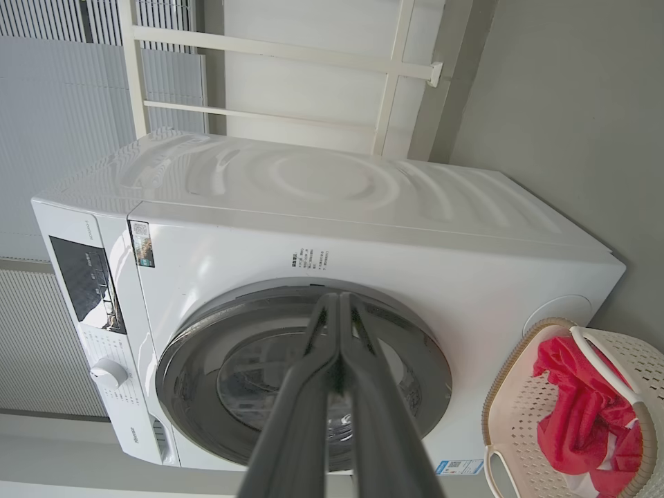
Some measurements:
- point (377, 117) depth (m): 1.29
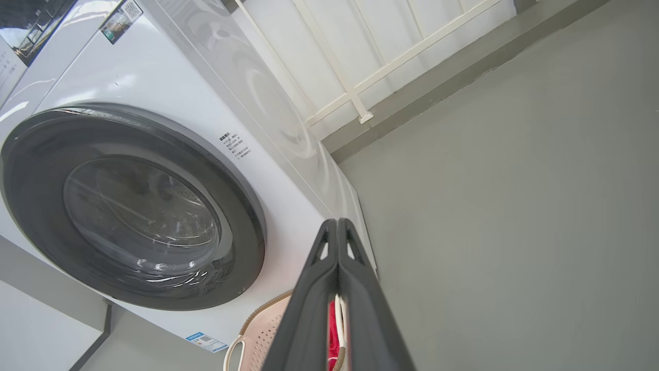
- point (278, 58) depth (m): 1.26
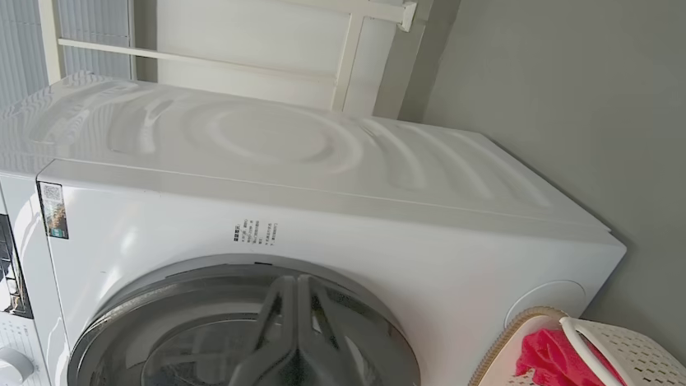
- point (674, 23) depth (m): 0.60
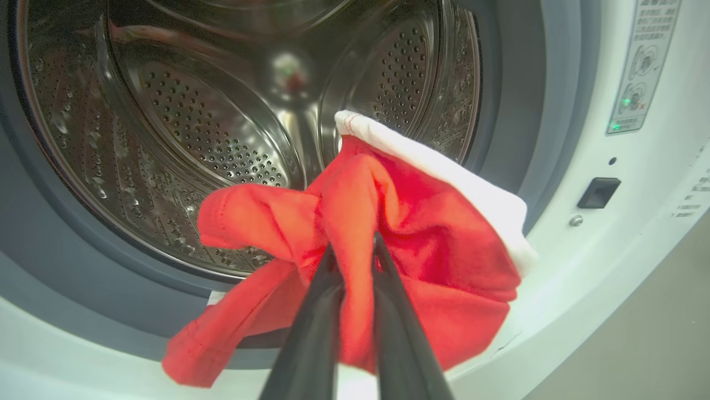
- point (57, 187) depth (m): 0.19
